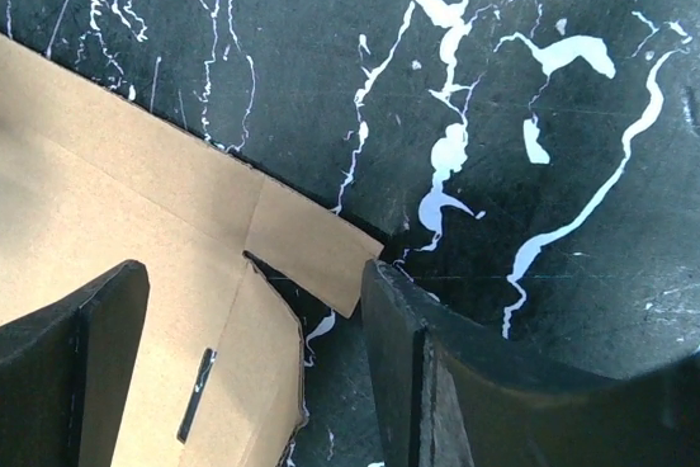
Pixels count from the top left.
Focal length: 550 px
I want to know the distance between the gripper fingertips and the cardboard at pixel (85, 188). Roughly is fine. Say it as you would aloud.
eighty-seven millimetres

